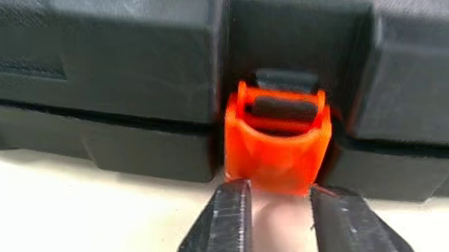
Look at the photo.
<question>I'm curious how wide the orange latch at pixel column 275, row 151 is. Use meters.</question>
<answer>0.026 meters</answer>
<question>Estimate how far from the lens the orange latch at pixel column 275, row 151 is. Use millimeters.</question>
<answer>88 millimeters</answer>
